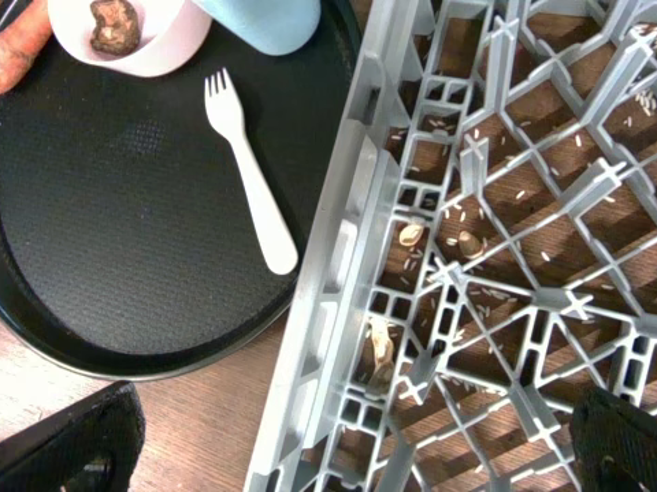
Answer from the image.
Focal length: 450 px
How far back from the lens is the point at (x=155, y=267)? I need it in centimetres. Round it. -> Looking through the camera, the point at (x=155, y=267) is about 33 centimetres away.
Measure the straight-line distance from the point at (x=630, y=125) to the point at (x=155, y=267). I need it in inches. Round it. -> The point at (x=630, y=125) and the point at (x=155, y=267) are 13 inches apart.
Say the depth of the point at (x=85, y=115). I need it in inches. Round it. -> The distance from the camera to the point at (x=85, y=115) is 15 inches.
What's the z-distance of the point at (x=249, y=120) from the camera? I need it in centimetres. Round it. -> The distance from the camera to the point at (x=249, y=120) is 32 centimetres.
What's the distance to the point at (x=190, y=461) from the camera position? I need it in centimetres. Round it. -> The distance between the lens and the point at (x=190, y=461) is 31 centimetres.
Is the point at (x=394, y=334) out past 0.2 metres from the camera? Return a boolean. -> True
